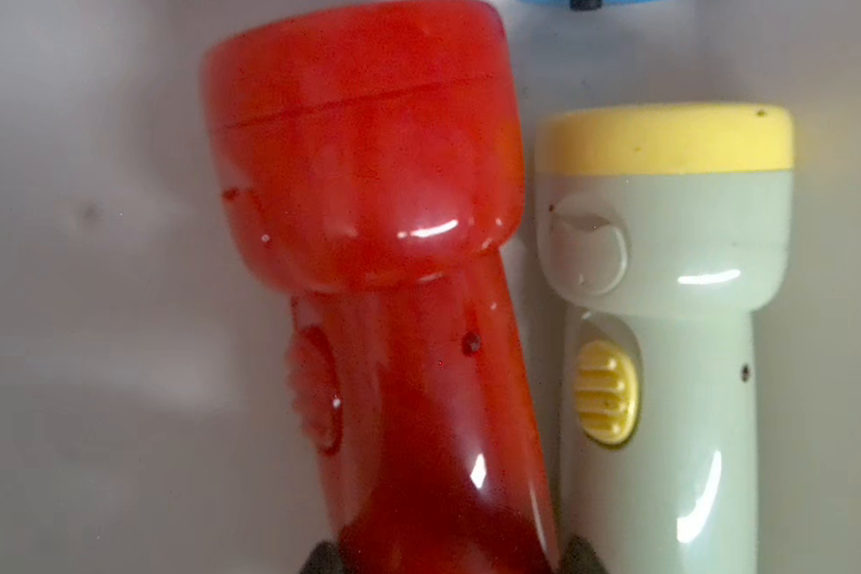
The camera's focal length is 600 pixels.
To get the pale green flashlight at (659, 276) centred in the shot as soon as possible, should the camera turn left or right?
right
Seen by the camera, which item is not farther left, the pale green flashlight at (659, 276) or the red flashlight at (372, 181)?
the pale green flashlight
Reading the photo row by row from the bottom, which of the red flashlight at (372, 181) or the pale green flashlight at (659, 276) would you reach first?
the pale green flashlight
